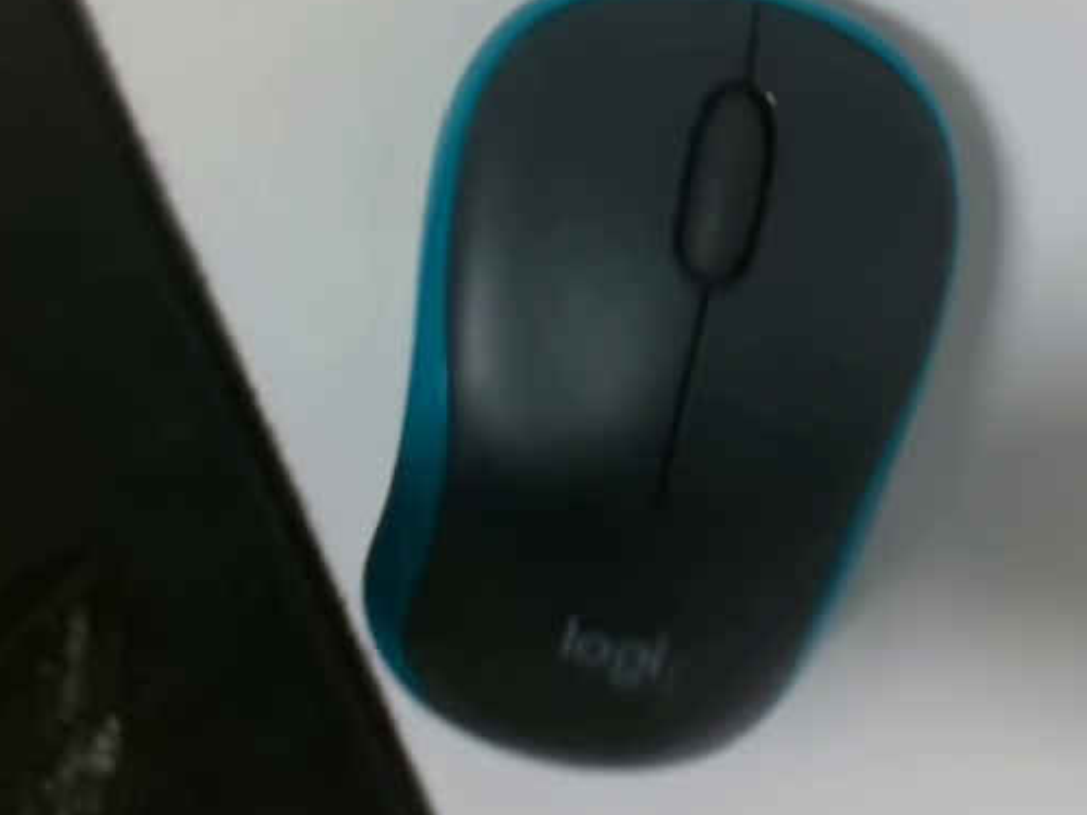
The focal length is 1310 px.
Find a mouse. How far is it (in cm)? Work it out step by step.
Location: (689, 236)
Edge pixels: (417, 327), (913, 411)
Span in pixels = √((913 − 417)² + (411 − 327)²) = 503 px
Physical span ≈ 5.3 cm
Distance from the camera = focal length × physical span ÷ span in pixels = 1310 × 5.3 ÷ 503 = 13.8 cm
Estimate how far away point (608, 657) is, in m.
0.137
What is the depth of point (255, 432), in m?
0.169
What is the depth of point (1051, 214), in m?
0.160
